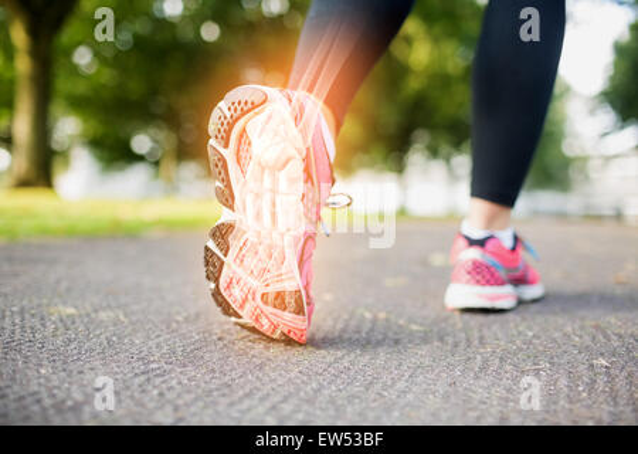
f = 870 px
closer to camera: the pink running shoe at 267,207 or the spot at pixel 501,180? pink running shoe at 267,207
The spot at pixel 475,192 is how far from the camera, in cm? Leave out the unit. 108.1
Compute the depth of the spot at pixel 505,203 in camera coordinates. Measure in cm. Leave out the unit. 106.7
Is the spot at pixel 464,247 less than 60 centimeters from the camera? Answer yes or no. no
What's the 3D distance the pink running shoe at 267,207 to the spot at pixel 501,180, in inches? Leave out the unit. 13.7
